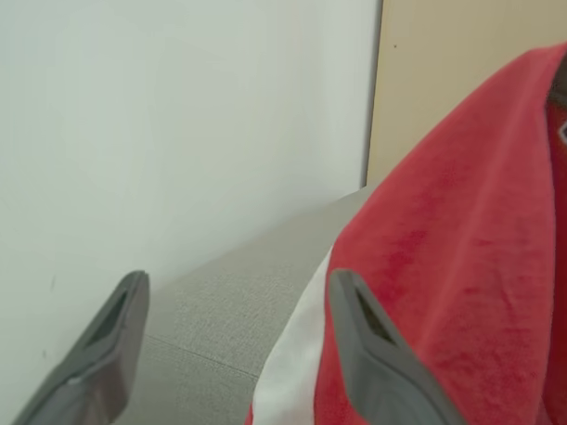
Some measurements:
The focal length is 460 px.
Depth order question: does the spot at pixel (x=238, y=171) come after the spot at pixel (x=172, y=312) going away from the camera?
yep
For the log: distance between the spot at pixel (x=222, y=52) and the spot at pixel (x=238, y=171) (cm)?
Somewhere around 21.7 cm.
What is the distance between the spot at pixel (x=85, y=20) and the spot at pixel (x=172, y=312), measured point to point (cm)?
Best guess: 35.9 cm.
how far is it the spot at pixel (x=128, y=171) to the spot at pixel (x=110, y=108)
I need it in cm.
Around 9.1 cm, point to point.
